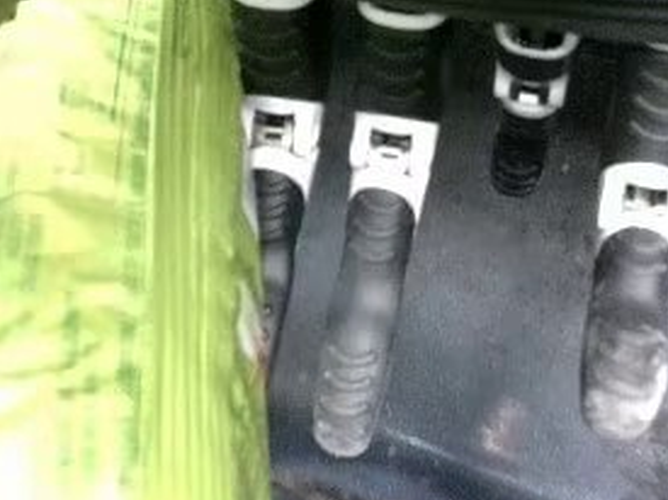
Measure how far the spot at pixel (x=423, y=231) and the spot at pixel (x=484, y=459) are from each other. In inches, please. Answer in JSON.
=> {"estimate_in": 3.5}
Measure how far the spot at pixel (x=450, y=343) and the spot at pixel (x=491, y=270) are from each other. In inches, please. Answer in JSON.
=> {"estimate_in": 1.2}
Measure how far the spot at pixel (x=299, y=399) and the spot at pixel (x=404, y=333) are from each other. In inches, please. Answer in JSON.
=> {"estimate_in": 1.9}
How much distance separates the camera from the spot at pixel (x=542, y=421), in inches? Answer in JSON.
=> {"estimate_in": 12.4}
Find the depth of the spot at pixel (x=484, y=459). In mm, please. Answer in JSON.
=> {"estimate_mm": 320}
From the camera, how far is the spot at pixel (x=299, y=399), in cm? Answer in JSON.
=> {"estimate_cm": 35.0}
